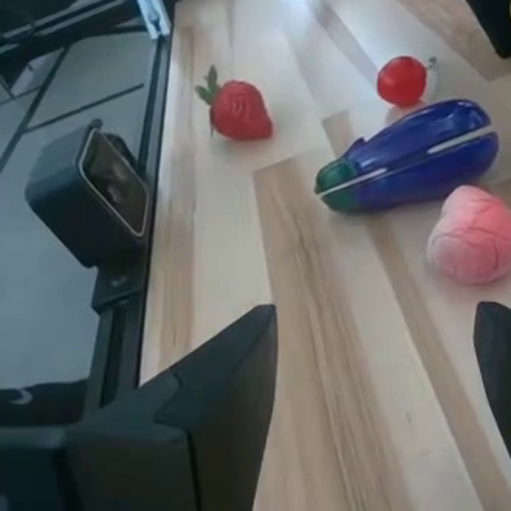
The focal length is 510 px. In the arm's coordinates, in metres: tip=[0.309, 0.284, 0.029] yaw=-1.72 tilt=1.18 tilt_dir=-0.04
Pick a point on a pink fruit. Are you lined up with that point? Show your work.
Pink fruit: pixel (476, 236)
Going straight down, the gripper lands at: (415, 421)
Error right in the picture ≈ 0.027 m
Error up in the picture ≈ 0.047 m
Picture right, in the arm's axes = (cos(yaw), sin(yaw)) = (cos(-1.72), sin(-1.72)) = (-0.149, -0.989)
Picture up, in the arm's axes = (-sin(yaw), cos(yaw)) = (0.989, -0.149)
Move = error right × picture right + error up × picture up = 0.027 × (-0.149, -0.989) + 0.047 × (0.989, -0.149) = (0.042, -0.034) m
Target = tip + move = (0.309, 0.284) + (0.042, -0.034) = (0.351, 0.250) m
Distance to move = √(0.042² + (-0.034)²) = 0.054 m
Lined up (within 0.02 m)? 0.054 ≥ 0.02, so no
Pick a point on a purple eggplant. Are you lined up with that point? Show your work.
Purple eggplant: pixel (409, 155)
Going straight down, the gripper lands at: (415, 421)
Error right in the picture ≈ 0.012 m
Error up in the picture ≈ 0.093 m
Picture right, in the arm's axes = (cos(yaw), sin(yaw)) = (cos(-1.72), sin(-1.72)) = (-0.149, -0.989)
Picture up, in the arm's axes = (-sin(yaw), cos(yaw)) = (0.989, -0.149)
Move = error right × picture right + error up × picture up = 0.012 × (-0.149, -0.989) + 0.093 × (0.989, -0.149) = (0.090, -0.026) m
Target = tip + move = (0.309, 0.284) + (0.090, -0.026) = (0.399, 0.258) m
Distance to move = √(0.090² + (-0.026)²) = 0.094 m
Lined up (within 0.02 m)? 0.094 ≥ 0.02, so no
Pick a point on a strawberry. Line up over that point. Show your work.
Strawberry: pixel (239, 109)
Going straight down, the gripper lands at: (415, 421)
Error right in the picture ≈ -0.071 m
Error up in the picture ≈ 0.178 m
Picture right, in the arm's axes = (cos(yaw), sin(yaw)) = (cos(-1.72), sin(-1.72)) = (-0.149, -0.989)
Picture up, in the arm's axes = (-sin(yaw), cos(yaw)) = (0.989, -0.149)
Move = error right × picture right + error up × picture up = -0.071 × (-0.149, -0.989) + 0.178 × (0.989, -0.149) = (0.187, 0.044) m
Target = tip + move = (0.309, 0.284) + (0.187, 0.044) = (0.496, 0.328) m
Distance to move = √(0.187² + 0.044²) = 0.192 m
Lined up already (within 0.02 m)? 0.192 ≥ 0.02, so no
